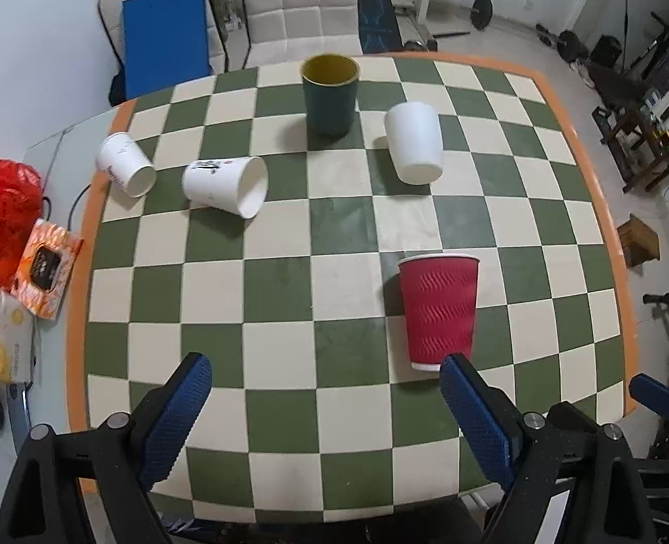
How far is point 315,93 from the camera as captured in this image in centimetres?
32.7

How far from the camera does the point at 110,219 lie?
0.372 meters

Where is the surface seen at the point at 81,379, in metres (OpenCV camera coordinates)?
(-0.345, 0.150, 0.307)

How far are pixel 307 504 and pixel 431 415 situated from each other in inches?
6.76

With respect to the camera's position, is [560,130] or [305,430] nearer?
[305,430]

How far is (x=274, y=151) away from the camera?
15.72 inches

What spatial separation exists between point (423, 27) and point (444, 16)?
44.3 centimetres

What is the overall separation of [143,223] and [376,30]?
1.565 metres

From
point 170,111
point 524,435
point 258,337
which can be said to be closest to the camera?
point 524,435

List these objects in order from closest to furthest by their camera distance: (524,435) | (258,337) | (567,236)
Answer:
(524,435) < (258,337) < (567,236)

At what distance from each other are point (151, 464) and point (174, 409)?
0.022m

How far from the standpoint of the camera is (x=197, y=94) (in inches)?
17.21

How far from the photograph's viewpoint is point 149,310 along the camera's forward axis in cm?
33.8

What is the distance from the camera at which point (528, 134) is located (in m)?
0.420

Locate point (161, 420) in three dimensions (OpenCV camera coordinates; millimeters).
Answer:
(-51, 45, 75)

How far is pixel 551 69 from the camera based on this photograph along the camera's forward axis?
155.8 cm

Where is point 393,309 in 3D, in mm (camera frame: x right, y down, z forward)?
(66, 42, 343)

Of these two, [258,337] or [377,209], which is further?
[377,209]

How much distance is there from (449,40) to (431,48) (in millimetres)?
264

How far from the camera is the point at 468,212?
0.377 metres

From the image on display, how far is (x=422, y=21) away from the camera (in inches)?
59.76

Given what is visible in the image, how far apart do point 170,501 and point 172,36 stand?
44.57 inches

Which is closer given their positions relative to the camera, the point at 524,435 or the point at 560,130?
the point at 524,435
